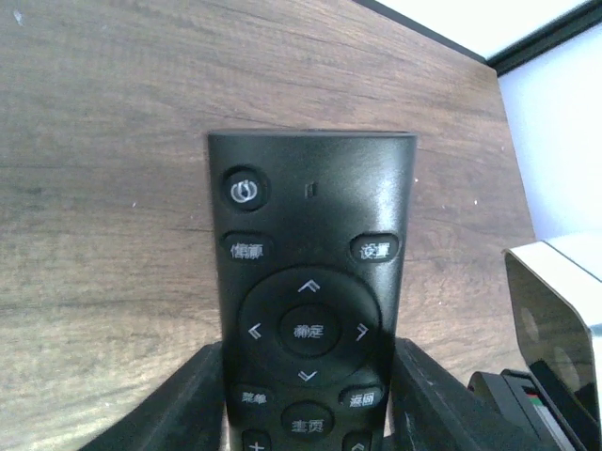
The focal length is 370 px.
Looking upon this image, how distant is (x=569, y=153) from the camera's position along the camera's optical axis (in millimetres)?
556

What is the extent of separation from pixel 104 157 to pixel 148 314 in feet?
0.323

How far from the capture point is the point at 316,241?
0.246 ft

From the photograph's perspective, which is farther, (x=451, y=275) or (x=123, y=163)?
(x=451, y=275)

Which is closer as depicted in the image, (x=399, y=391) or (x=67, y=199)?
(x=399, y=391)

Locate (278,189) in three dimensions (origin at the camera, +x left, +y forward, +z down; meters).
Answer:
(0.005, 0.073, -0.008)

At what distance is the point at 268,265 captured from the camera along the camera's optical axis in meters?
0.076

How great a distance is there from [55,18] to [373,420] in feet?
0.912

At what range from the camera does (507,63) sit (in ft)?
2.032

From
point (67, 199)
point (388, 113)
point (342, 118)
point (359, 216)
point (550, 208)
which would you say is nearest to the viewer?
point (359, 216)

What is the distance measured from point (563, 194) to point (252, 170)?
0.638 meters

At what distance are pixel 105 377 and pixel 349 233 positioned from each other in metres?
0.188

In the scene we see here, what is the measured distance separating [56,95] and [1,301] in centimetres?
11.9

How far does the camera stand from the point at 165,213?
236 millimetres

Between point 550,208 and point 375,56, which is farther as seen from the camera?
point 550,208

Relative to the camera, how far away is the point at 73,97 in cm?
21.9

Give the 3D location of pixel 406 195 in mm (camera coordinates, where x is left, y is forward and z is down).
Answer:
(-21, 77, -7)

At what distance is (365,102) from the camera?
1.246 ft

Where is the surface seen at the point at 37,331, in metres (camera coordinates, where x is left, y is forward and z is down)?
(0.136, 0.185, 0.052)

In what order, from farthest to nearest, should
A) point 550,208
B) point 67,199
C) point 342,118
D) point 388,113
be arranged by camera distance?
point 550,208, point 388,113, point 342,118, point 67,199

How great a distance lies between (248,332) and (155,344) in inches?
6.41

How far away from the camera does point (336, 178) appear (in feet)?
0.238

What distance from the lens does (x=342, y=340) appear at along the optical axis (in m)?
0.080
